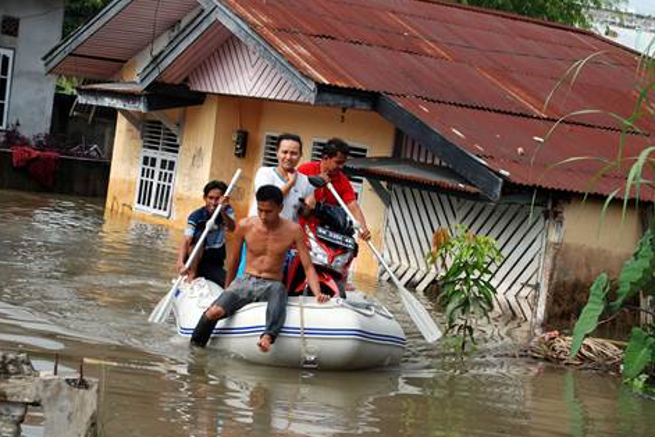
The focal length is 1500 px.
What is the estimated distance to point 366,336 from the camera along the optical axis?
12.9 m

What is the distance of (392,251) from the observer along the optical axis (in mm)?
21367

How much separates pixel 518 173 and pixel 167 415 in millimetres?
7960

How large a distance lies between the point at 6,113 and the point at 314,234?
19400 mm

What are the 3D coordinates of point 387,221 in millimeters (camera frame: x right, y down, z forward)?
(857, 50, 21526)

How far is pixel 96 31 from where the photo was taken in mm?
25532

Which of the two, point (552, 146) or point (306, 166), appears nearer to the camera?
point (306, 166)

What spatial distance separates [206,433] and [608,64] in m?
15.3

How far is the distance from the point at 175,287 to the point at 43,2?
18798 millimetres

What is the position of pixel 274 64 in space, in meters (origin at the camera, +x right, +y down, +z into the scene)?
(-0.69, -1.99, 19.45)

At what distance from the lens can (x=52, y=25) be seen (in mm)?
31813

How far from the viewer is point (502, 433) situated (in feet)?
36.1

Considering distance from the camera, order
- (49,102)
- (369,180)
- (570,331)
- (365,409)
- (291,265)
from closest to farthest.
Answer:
1. (365,409)
2. (291,265)
3. (570,331)
4. (369,180)
5. (49,102)

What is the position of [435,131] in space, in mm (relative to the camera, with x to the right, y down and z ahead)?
(1275, -1022, 17671)

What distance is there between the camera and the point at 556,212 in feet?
58.6

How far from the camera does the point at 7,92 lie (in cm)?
3156

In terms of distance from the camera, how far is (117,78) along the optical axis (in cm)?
2826

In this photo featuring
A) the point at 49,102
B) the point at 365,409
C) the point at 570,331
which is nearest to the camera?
the point at 365,409

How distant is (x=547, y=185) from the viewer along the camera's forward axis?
17.1m

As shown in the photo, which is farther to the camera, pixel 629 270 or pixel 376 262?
pixel 376 262

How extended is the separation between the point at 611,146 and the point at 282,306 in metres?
7.94

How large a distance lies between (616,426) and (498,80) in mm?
9960

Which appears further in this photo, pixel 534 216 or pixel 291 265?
pixel 534 216
